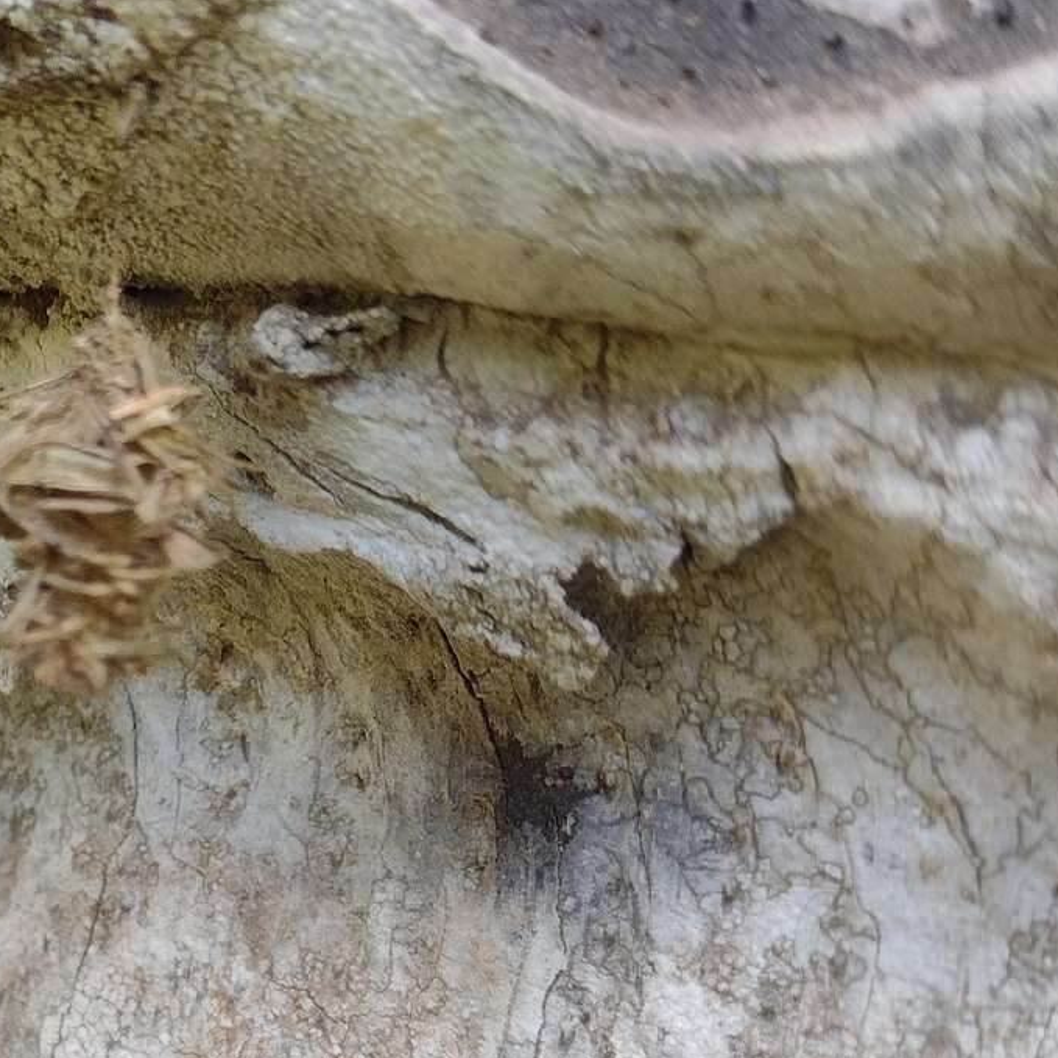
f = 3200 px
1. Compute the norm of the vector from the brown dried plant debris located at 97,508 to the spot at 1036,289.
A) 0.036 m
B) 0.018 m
A
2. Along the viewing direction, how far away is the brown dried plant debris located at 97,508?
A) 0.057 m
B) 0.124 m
B
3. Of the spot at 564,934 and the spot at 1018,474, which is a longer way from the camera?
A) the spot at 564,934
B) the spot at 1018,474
A
